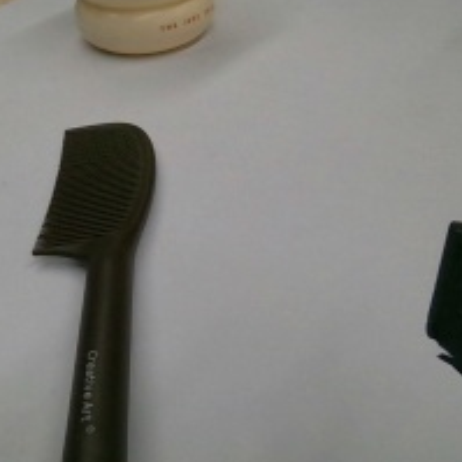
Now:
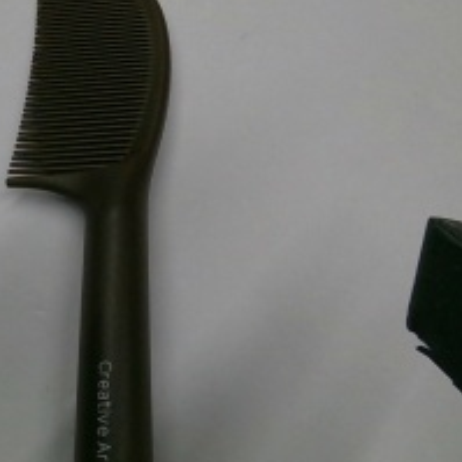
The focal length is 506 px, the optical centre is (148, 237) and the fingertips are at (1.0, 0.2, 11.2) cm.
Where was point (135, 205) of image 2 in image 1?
[124, 257]
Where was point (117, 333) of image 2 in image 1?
[104, 334]
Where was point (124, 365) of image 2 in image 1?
[107, 354]
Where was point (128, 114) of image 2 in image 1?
[122, 203]
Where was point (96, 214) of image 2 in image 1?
[94, 265]
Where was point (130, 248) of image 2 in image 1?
[118, 284]
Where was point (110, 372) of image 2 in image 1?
[96, 357]
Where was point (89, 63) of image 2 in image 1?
[95, 174]
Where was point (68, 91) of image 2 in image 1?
[79, 192]
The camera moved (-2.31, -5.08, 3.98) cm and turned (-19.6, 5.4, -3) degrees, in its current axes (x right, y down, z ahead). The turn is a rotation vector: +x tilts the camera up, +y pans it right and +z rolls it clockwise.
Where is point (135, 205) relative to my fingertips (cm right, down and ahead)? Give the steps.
Match in image 1: (124, 257)
Lens distortion: small
With the camera's turn undone = (124, 257) rotated by (19.6, -5.4, 3) degrees = (77, 76)
Shift in y = 76 - 205 = -129 px
Pixels from centre = 76 - 237 = -161 px
Depth = (focal length * move down - pixels from centre * move ahead) / shift = (506 * (-5.08) - (-161) * 3.98) / (-129) = (-2570.48 - (-640.78)) / (-129) = -1929.7 / (-129) = 15.0 cm
Right of the camera = (x - centre x) * depth / focal length = (135 - 148) * 15.0 / 506 = -0.4 cm
Down from the camera = (y - centre y) * depth / focal length = (205 - 237) * 15.0 / 506 = -0.9 cm
From the fingertips = (right, down, depth) - fingertips = (-0.4, -0.9, 15.0) - (1.0, 0.2, 11.2) = (-1.4, -1.1, 3.8) cm
Would the fingertips close on that exact spot? no
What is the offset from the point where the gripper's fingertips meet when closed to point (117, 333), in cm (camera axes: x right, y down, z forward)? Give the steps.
Match in image 1: (104, 334)
Lens distortion: small
With the camera's turn undone = (104, 334) rotated by (19.6, -5.4, 3) degrees = (55, 155)
Shift in y = 155 - 333 = -178 px
Pixels from centre = 155 - 237 = -82 px
Depth = (focal length * move down - pixels from centre * move ahead) / shift = (506 * (-5.08) - (-82) * 3.98) / (-178) = (-2570.48 - (-326.36)) / (-178) = -2244.12 / (-178) = 12.6 cm
Right of the camera = (x - centre x) * depth / focal length = (117 - 148) * 12.6 / 506 = -0.8 cm
Down from the camera = (y - centre y) * depth / focal length = (333 - 237) * 12.6 / 506 = 2.4 cm
From the fingertips = (right, down, depth) - fingertips = (-0.8, 2.4, 12.6) - (1.0, 0.2, 11.2) = (-1.8, 2.2, 1.4) cm
Would the fingertips close on that exact spot? no
